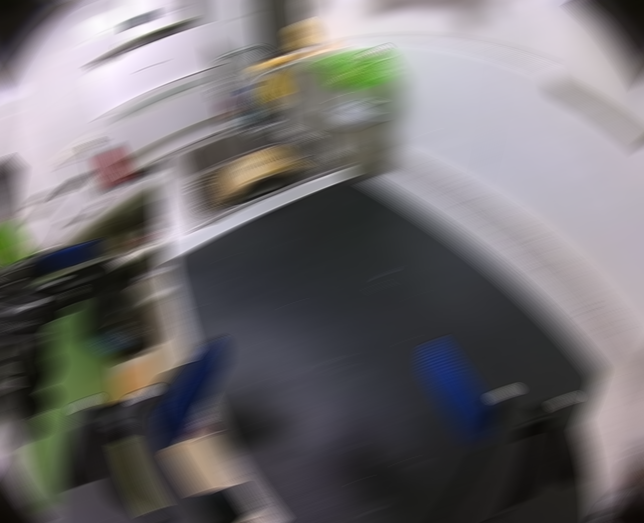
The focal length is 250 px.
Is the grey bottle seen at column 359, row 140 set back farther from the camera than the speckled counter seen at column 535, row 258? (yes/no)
yes
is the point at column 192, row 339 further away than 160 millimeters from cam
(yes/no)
yes
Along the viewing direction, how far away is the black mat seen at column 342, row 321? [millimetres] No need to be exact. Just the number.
306
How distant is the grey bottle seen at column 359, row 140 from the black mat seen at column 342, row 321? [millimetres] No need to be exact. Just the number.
376
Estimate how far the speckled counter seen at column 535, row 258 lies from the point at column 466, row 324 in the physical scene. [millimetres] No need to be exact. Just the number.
208
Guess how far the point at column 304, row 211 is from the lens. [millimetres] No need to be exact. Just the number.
468
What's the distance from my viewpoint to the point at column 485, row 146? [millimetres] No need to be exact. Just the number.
319
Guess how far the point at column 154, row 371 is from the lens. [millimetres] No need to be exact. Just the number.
1078
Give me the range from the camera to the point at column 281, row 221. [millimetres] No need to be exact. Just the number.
452
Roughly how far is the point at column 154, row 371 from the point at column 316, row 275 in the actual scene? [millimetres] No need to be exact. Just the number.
1310
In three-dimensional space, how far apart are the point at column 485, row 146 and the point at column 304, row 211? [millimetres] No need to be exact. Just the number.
364
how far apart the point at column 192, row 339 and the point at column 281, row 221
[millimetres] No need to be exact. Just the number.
263
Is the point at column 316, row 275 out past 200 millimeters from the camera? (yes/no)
yes
